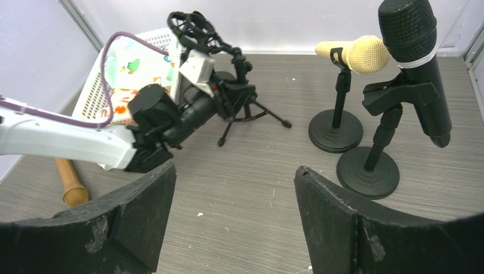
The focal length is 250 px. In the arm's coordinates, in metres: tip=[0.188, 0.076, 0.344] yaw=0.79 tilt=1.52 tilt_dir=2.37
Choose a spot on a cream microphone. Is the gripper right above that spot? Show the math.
Cream microphone: pixel (356, 54)
Spot straight below the gripper: (277, 268)
Gap right in the image ≈ 0.140 m
Gap up in the image ≈ 0.202 m
Image right, in the arm's axes = (cos(yaw), sin(yaw)) = (cos(0.79), sin(0.79)) = (0.704, 0.710)
Image up, in the arm's axes = (-sin(yaw), cos(yaw)) = (-0.710, 0.704)
Move = gap right * image right + gap up * image up = 0.140 * (0.704, 0.710) + 0.202 * (-0.710, 0.704) = (-0.045, 0.242) m
New position = tip + move = (0.188, 0.076) + (-0.045, 0.242) = (0.143, 0.318) m
Distance to move = sqrt((-0.045)^2 + 0.242^2) = 0.246 m
Lined up (within 0.02 m)? 0.246 >= 0.02, so no
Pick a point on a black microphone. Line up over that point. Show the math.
Black microphone: pixel (416, 63)
Spot straight below the gripper: (277, 268)
Gap right in the image ≈ 0.180 m
Gap up in the image ≈ 0.140 m
Image right, in the arm's axes = (cos(yaw), sin(yaw)) = (cos(0.79), sin(0.79)) = (0.704, 0.710)
Image up, in the arm's axes = (-sin(yaw), cos(yaw)) = (-0.710, 0.704)
Move = gap right * image right + gap up * image up = 0.180 * (0.704, 0.710) + 0.140 * (-0.710, 0.704) = (0.027, 0.226) m
New position = tip + move = (0.188, 0.076) + (0.027, 0.226) = (0.215, 0.302) m
Distance to move = sqrt(0.027^2 + 0.226^2) = 0.228 m
Lined up already (within 0.02 m)? 0.228 >= 0.02, so no
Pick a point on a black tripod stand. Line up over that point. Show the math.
Black tripod stand: pixel (247, 112)
Spot straight below the gripper: (277, 268)
Gap right in the image ≈ -0.035 m
Gap up in the image ≈ 0.327 m
Image right, in the arm's axes = (cos(yaw), sin(yaw)) = (cos(0.79), sin(0.79)) = (0.704, 0.710)
Image up, in the arm's axes = (-sin(yaw), cos(yaw)) = (-0.710, 0.704)
Move = gap right * image right + gap up * image up = -0.035 * (0.704, 0.710) + 0.327 * (-0.710, 0.704) = (-0.257, 0.205) m
New position = tip + move = (0.188, 0.076) + (-0.257, 0.205) = (-0.069, 0.281) m
Distance to move = sqrt((-0.257)^2 + 0.205^2) = 0.329 m
Lined up already (within 0.02 m)? 0.329 >= 0.02, so no
